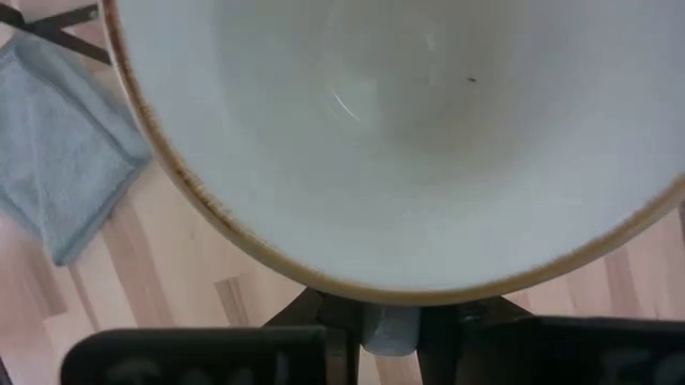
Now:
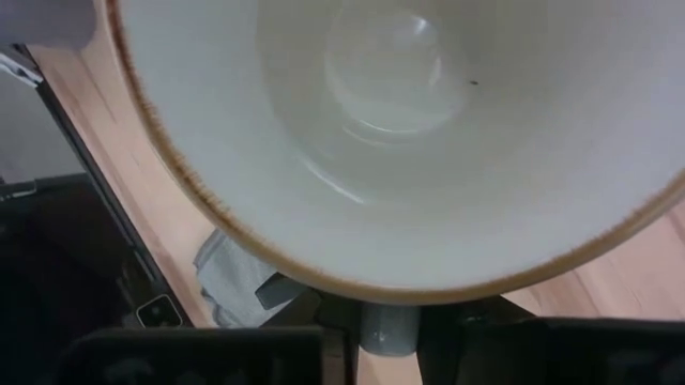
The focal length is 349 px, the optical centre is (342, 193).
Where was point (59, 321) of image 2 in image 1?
out of view
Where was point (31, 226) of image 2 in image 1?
out of view
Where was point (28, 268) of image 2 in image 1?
out of view
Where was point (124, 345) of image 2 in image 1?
on the gripper
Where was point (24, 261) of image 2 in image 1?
out of view
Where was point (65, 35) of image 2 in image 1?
out of view
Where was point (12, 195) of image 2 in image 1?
out of view
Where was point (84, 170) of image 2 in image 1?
out of view
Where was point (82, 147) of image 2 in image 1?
out of view
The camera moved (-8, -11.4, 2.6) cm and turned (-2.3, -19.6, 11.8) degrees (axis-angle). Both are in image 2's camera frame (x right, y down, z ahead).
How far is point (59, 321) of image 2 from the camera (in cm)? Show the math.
Match in image 1: out of view, so can't triangulate
Depth by eye ≈ 64.4 cm
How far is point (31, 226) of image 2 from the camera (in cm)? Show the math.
Match in image 1: out of view, so can't triangulate
Depth by eye ≈ 75.3 cm
